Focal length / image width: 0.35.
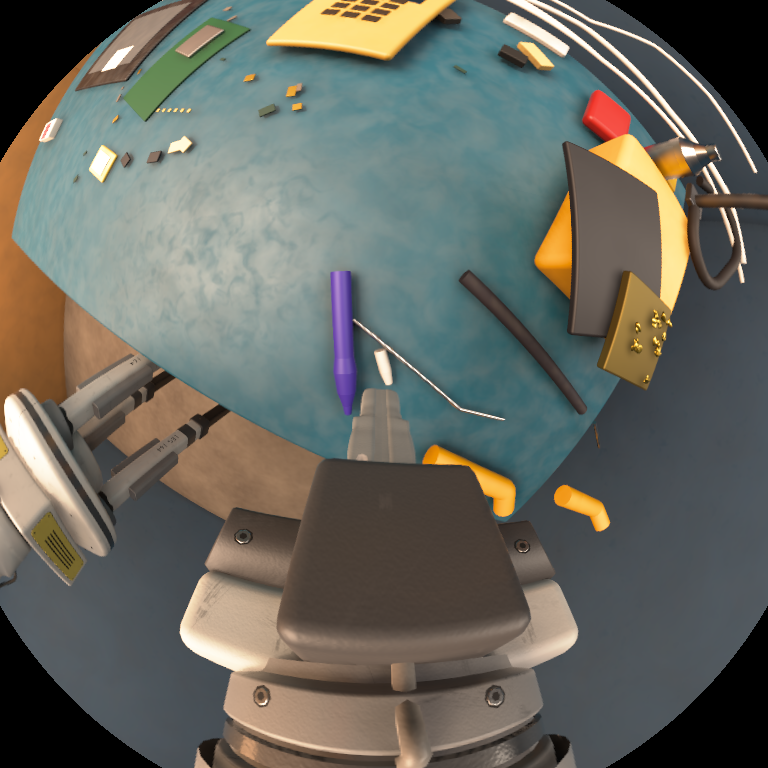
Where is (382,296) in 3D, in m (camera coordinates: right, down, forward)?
(-0.002, -0.114, 0.336)

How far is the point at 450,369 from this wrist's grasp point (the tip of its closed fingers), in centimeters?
23.2

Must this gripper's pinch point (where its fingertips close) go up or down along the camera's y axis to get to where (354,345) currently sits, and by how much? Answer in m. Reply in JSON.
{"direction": "up", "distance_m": 0.063}

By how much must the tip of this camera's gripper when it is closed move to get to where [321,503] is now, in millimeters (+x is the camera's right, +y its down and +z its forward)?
(-7, 8, -131)

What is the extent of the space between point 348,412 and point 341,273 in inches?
7.34

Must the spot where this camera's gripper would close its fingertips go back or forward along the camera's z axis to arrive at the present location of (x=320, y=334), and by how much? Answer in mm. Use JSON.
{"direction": "forward", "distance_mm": 184}

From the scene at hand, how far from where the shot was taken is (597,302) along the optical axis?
8.33 inches

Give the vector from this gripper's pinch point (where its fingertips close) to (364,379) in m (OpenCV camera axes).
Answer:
(-0.025, -0.017, 0.209)

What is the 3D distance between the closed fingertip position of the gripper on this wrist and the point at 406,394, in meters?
0.222

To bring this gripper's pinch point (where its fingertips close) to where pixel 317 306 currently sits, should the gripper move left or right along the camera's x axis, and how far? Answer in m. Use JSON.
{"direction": "left", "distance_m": 0.086}

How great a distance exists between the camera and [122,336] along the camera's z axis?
331 millimetres

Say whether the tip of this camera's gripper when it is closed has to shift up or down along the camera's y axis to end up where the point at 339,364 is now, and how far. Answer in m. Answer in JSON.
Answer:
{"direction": "up", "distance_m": 0.036}

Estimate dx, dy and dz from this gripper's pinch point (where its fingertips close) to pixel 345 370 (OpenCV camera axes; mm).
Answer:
(-47, -28, 171)

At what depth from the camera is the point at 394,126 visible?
0.800 ft

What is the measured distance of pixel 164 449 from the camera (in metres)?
0.477

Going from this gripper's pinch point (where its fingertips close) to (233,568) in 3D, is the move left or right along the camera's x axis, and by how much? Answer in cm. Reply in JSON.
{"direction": "left", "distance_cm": 2.9}

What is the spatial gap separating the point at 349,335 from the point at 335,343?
0.068ft

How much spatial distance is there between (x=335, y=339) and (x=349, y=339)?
1.8 centimetres

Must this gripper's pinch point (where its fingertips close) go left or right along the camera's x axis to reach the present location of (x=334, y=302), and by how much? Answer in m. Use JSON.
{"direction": "left", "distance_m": 0.058}

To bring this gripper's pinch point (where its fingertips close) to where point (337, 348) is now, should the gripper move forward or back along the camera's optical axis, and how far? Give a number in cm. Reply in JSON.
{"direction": "forward", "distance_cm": 16.5}
